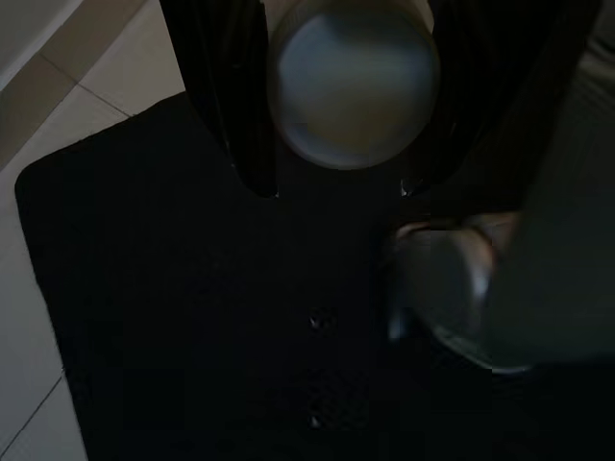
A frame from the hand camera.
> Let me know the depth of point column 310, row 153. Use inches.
3.5 in, roughly.
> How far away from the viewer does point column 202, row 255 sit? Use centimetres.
58.3 cm or so.
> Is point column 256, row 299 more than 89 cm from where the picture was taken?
no
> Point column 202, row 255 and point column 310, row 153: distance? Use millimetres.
I get 522 mm.
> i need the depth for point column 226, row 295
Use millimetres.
Its depth is about 565 mm.
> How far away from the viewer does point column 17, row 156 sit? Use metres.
Estimated at 0.692 m.
